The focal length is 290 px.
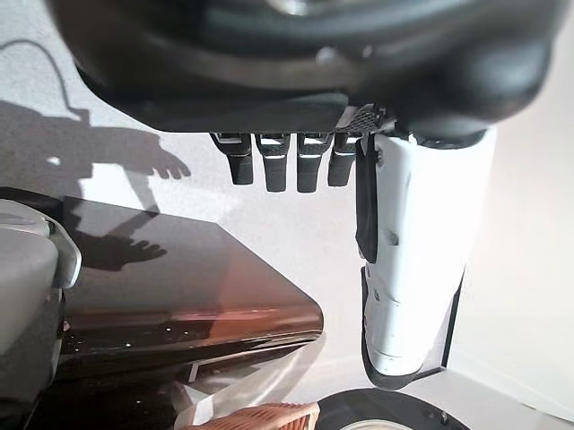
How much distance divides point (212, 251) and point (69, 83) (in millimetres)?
343

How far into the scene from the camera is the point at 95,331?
207mm

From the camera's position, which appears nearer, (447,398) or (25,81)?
(25,81)

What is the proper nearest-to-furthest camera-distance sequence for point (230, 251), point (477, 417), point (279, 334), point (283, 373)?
point (279, 334), point (230, 251), point (283, 373), point (477, 417)

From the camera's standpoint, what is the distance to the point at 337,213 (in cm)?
89.7

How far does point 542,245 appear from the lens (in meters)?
1.274

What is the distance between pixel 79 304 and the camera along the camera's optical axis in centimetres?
21.8

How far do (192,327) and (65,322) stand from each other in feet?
0.308

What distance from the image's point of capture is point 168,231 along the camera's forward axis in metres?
0.471

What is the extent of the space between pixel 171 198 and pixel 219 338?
371 millimetres

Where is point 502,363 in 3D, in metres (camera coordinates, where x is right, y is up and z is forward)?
(0.968, -0.699, 1.342)

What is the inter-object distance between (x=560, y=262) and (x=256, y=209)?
1.337 meters

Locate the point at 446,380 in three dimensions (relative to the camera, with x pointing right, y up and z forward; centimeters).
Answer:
(71.5, -78.9, 136.6)

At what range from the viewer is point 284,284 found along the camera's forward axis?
415 mm

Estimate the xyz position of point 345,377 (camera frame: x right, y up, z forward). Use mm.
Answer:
(177, -569, 1003)

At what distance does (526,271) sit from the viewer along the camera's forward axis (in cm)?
131.6

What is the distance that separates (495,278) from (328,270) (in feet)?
3.366

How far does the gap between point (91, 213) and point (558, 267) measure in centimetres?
164.4

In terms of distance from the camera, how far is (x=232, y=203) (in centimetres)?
66.2

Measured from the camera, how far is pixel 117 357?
21.3cm

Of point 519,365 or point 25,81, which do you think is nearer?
point 25,81

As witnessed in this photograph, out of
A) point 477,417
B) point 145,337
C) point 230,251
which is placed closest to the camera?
point 145,337
